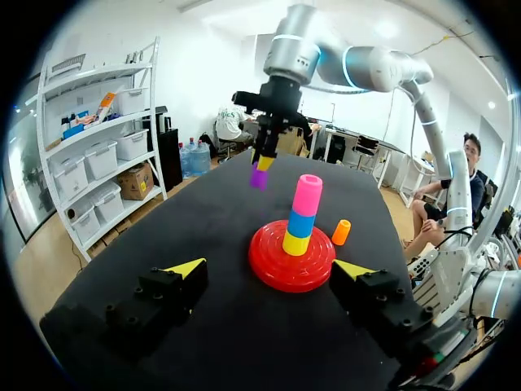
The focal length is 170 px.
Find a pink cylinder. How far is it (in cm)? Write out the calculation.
Pixel: (308, 191)
Edge pixels: (303, 216), (312, 175)
Span in pixels = √((312 - 303)² + (216 - 175)²) = 42 px
Physical span ≈ 6.1 cm
Depth = focal length · physical span / span in pixels = 170 · 6.1 / 42 = 24.7 cm
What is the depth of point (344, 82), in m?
0.260
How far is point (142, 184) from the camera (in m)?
1.303
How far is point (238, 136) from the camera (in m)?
2.316
